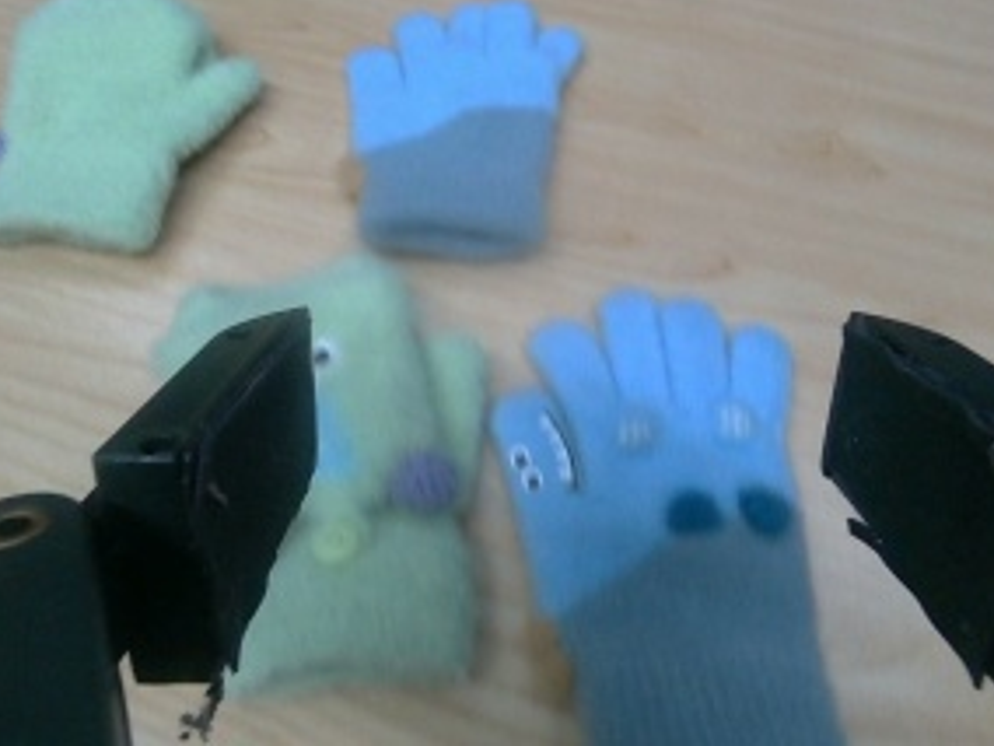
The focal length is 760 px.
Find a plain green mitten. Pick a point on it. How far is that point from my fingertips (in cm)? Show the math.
Where the fingertips would meet: at (556, 369), depth ~ 11.2 cm
Plain green mitten: at (103, 117), depth ~ 25.0 cm
Forward = object depth - fingertip depth = 25.0 - 11.2 = 13.8 cm
Right of the fingertips ~ -13.8 cm
Down from the fingertips ~ -7.5 cm
Distance = sqrt(forward**2 + right**2 + down**2) = sqrt(13.8**2 + (-13.8)**2 + (-7.5)**2) = 20.9 cm
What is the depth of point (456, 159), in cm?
25.0
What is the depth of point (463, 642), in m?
0.170
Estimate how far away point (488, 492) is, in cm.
20.3
